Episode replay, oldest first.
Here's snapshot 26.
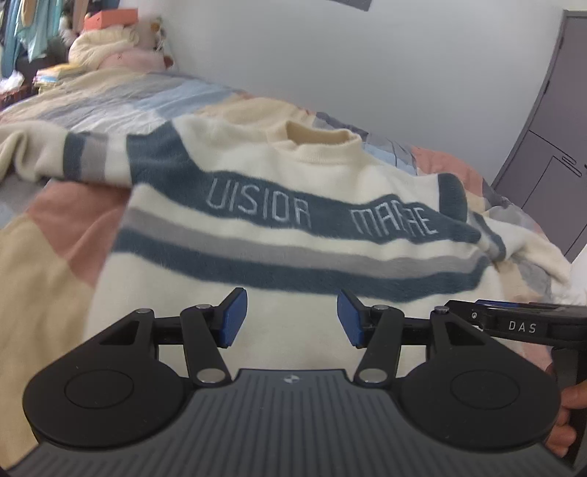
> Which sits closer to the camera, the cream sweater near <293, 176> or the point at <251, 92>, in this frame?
The cream sweater near <293, 176>
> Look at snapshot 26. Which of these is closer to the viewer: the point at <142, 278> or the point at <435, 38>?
The point at <142, 278>
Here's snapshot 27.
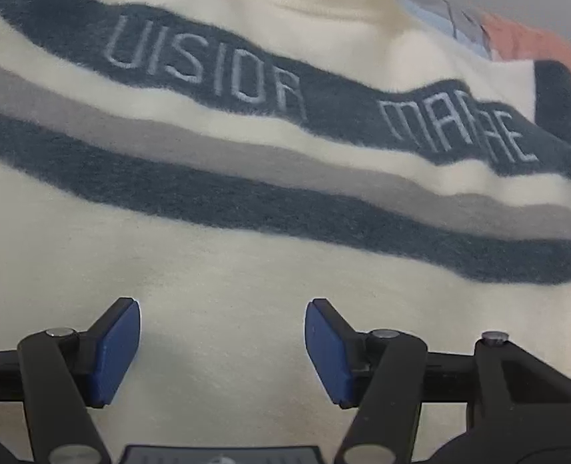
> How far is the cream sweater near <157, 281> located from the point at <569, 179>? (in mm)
About 321 mm
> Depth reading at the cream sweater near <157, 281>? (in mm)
About 171 mm
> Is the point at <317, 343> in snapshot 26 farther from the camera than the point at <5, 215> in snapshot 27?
Yes
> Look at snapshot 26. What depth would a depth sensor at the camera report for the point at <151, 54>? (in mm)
About 1293 mm
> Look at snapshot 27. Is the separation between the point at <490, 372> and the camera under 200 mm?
Yes
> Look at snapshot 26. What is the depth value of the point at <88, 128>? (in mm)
About 347 mm
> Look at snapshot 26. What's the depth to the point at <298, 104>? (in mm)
About 1569 mm
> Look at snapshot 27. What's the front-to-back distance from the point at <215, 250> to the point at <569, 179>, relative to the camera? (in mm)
About 151 mm
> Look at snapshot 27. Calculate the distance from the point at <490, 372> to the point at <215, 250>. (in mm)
About 124 mm
